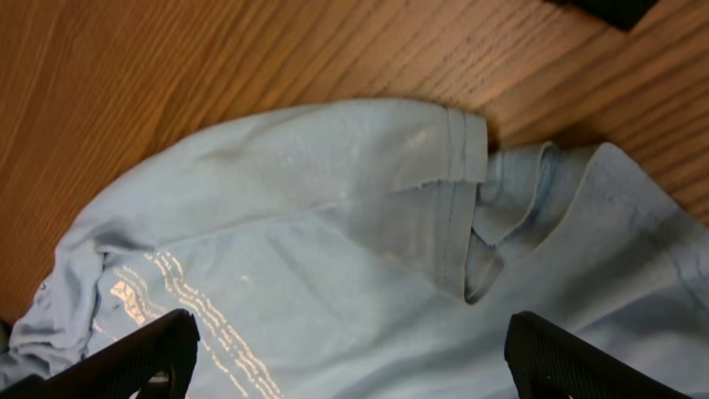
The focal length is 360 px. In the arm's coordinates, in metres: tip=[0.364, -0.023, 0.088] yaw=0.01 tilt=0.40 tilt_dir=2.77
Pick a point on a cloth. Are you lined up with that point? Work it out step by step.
Cloth: pixel (352, 244)
Spot straight below the gripper: (410, 236)
Offset right in the picture ≈ -0.032 m
Offset up in the picture ≈ -0.014 m
Picture right, in the arm's axes = (cos(yaw), sin(yaw)) = (cos(0.01), sin(0.01)) = (1.000, 0.010)
Picture up, in the arm's axes = (-sin(yaw), cos(yaw)) = (-0.010, 1.000)
Move = offset right × picture right + offset up × picture up = -0.032 × (1.000, 0.010) + (-0.014) × (-0.010, 1.000) = (-0.032, -0.014) m
Target = tip + move = (0.364, -0.023) + (-0.032, -0.014) = (0.332, -0.037) m
Length of the move = √((-0.032)² + (-0.014)²) = 0.035 m
Lined up (within 0.02 m)? 0.035 ≥ 0.02, so no
